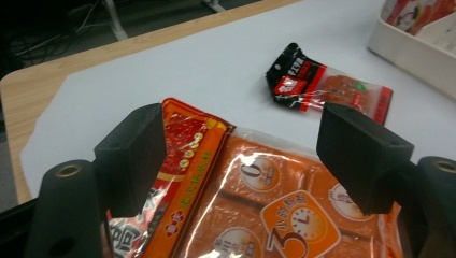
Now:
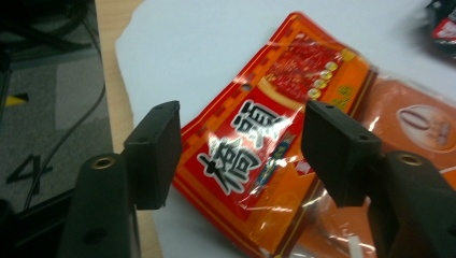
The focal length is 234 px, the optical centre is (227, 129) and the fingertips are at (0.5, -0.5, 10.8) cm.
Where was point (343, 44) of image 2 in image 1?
[209, 114]
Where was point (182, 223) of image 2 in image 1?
out of view
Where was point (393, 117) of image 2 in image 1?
[236, 171]
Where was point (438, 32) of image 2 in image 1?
[279, 88]
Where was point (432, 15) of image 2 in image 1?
[272, 76]
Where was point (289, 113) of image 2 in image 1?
[165, 185]
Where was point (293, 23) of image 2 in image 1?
[167, 106]
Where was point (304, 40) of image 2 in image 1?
[178, 117]
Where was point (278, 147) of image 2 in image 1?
[155, 216]
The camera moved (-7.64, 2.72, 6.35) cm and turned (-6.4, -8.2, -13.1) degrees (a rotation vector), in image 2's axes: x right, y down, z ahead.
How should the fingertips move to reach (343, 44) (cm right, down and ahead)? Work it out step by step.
Same point in image 1: (209, 114)
Lens distortion: small
Corrected for the turn = (209, 114) rotated by (6.4, 8.2, 13.1) degrees = (249, 88)
Shift in x = 249 - 343 = -94 px
Pixels from centre = 249 - 227 = 22 px
Depth = (focal length * move right - pixels from centre * move ahead) / shift = (234 * (-7.64) - 22 * 6.35) / (-94) = (-1787.76 - 139.7) / (-94) = -1927.46 / (-94) = 20.5 cm
Right of the camera = (x - centre x) * depth / focal length = (343 - 227) * 20.5 / 234 = 10.2 cm
Down from the camera = (y - centre y) * depth / focal length = (44 - 129) * 20.5 / 234 = -7.4 cm
Offset = (right, down, depth) - fingertips = (10.2, -7.4, 20.5) - (0.5, -0.5, 10.8) = (9.7, -6.9, 9.7) cm
Between the fingers? no
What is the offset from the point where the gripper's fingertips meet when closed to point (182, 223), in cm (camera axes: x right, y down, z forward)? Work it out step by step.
Same point in image 1: out of view, so can't triangulate
Depth ≈ 12.9 cm
Right of the camera = (x - centre x) * depth / focal length = (182 - 227) * 12.9 / 234 = -2.5 cm
Down from the camera = (y - centre y) * depth / focal length = (223 - 129) * 12.9 / 234 = 5.2 cm
Offset = (right, down, depth) - fingertips = (-2.5, 5.2, 12.9) - (0.5, -0.5, 10.8) = (-3.0, 5.7, 2.1) cm
Between the fingers? no
